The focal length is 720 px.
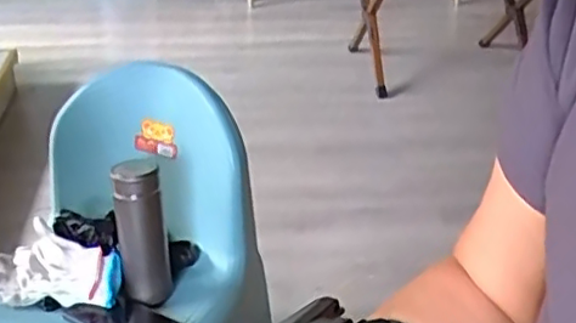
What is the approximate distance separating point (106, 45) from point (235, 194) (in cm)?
174.2

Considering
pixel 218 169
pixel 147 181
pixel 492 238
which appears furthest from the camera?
pixel 218 169

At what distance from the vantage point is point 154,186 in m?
0.892

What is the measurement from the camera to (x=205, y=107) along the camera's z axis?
1.031 meters

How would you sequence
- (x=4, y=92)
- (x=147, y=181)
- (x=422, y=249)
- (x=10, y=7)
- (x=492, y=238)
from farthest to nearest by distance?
(x=10, y=7)
(x=4, y=92)
(x=422, y=249)
(x=147, y=181)
(x=492, y=238)

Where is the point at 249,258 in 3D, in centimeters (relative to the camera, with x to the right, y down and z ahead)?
(-5.5, 13.8, 103.5)

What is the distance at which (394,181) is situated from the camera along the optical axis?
1837 millimetres

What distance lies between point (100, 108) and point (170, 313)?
1.105 ft

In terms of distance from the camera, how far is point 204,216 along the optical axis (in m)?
1.037

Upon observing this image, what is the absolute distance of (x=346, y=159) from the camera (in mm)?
1915

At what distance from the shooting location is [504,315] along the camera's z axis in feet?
1.219

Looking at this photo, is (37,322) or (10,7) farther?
(10,7)

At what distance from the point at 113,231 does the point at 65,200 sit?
0.242 m

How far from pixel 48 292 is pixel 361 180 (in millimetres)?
1038

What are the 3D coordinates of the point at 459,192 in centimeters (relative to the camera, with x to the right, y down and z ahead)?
(42.0, 7.6, 177.4)

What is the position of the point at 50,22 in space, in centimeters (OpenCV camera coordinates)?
(-82.8, -48.5, 252.2)

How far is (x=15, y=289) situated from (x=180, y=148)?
28.9 centimetres

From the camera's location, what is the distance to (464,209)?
5.677 feet

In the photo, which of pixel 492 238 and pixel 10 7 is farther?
pixel 10 7

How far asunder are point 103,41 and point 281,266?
4.858ft

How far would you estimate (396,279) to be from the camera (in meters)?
1.489

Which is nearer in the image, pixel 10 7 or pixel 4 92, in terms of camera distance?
pixel 4 92

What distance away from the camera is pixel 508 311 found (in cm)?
37.2
